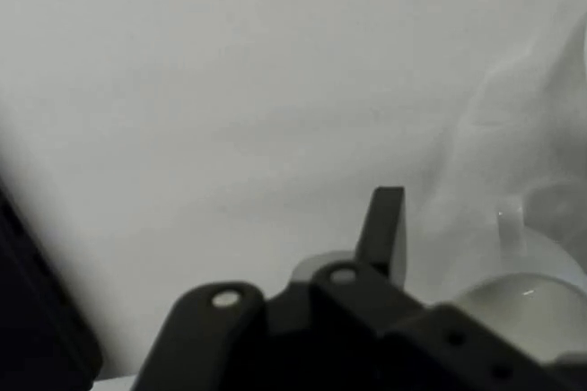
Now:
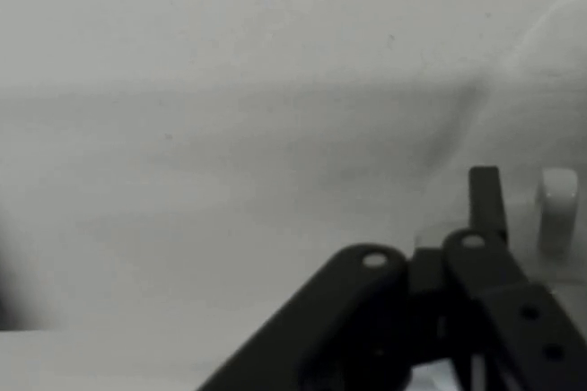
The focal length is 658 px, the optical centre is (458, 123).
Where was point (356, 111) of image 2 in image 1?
[357, 169]
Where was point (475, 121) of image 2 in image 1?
[446, 165]
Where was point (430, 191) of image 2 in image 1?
[422, 223]
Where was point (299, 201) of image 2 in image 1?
[324, 243]
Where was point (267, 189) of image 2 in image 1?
[299, 237]
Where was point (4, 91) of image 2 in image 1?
[98, 188]
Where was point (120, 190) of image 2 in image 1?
[189, 252]
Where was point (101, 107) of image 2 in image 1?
[169, 190]
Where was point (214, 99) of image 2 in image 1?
[251, 174]
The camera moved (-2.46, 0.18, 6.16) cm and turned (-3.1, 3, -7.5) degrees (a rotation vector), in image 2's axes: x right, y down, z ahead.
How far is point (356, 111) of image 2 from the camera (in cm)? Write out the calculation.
Match in image 1: (357, 169)
Lens distortion: small
Corrected for the turn = (357, 169) rotated by (3.1, -3, 7.5) degrees = (319, 118)
Shift in x = 319 - 356 = -37 px
Pixels from centre = 319 - 458 = -139 px
Depth = (focal length * move right - pixels from centre * move ahead) / shift = (658 * (-2.46) - (-139) * 6.16) / (-37) = (-1618.68 - (-856.24)) / (-37) = -762.44 / (-37) = 20.6 cm
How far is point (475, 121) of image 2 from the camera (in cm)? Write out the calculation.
Match in image 1: (446, 165)
Lens distortion: small
Corrected for the turn = (446, 165) rotated by (3.1, -3, 7.5) degrees = (409, 125)
Shift in x = 409 - 475 = -66 px
Pixels from centre = 409 - 458 = -49 px
Depth = (focal length * move right - pixels from centre * move ahead) / shift = (658 * (-2.46) - (-49) * 6.16) / (-66) = (-1618.68 - (-301.84)) / (-66) = -1316.84 / (-66) = 20.0 cm
